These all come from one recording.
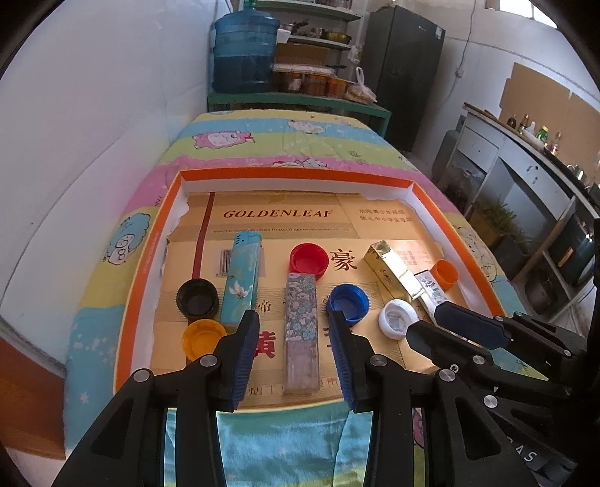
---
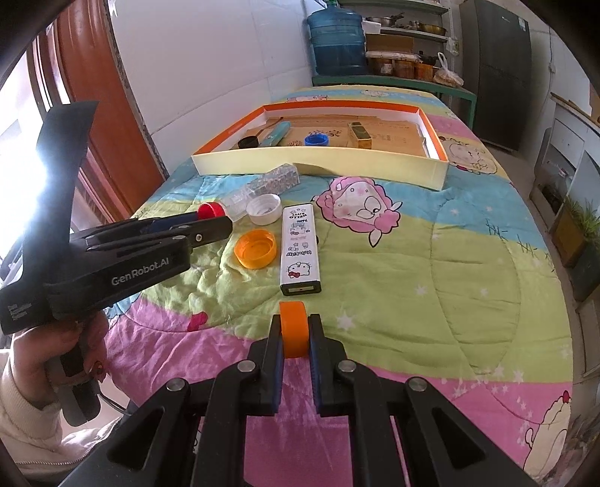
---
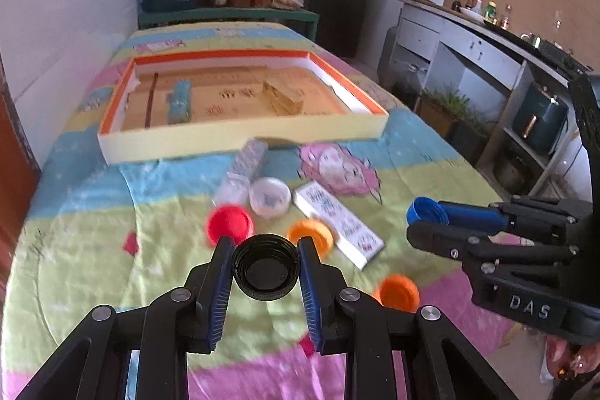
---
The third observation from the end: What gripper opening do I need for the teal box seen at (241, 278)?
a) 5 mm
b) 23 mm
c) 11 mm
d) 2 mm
b) 23 mm

